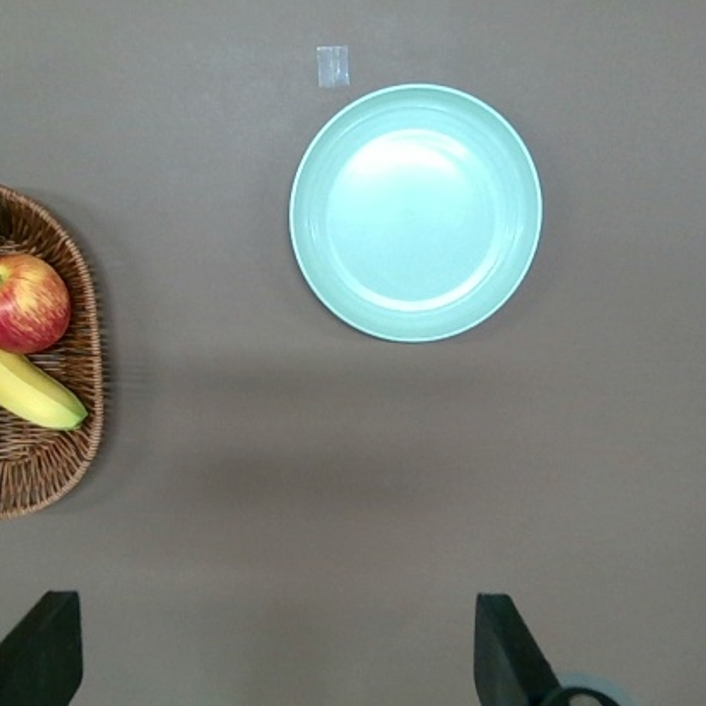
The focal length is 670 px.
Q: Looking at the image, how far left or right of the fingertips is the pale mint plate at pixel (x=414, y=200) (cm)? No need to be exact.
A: right 8
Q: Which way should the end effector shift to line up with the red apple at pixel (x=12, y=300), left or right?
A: left
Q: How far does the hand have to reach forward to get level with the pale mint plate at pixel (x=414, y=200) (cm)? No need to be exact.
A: 39
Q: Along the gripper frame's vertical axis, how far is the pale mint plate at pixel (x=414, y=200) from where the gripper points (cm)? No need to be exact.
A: up 15
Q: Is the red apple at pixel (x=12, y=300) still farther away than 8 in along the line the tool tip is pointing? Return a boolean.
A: True
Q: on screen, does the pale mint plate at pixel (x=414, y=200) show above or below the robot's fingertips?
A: Above
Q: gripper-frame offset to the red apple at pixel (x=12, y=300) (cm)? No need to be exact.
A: left 22 / up 7 / forward 33
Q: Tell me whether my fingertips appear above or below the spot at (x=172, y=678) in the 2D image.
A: Above
